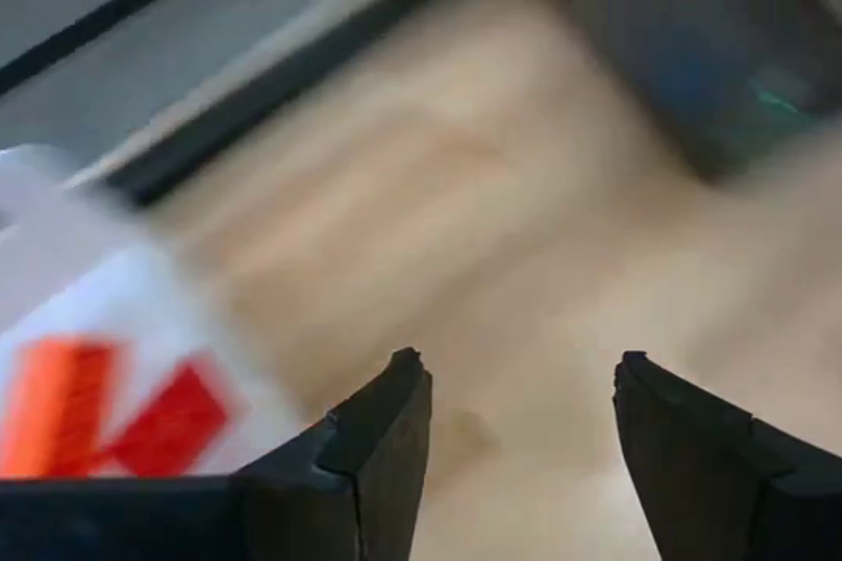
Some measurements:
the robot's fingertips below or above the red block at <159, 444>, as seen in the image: Above
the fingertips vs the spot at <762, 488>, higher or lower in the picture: Higher
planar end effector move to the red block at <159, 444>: Left 16.5 cm and down 10.0 cm
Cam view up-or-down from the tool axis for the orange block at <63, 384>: Down
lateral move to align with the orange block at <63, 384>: Left 19.2 cm
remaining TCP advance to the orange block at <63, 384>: 9.4 cm
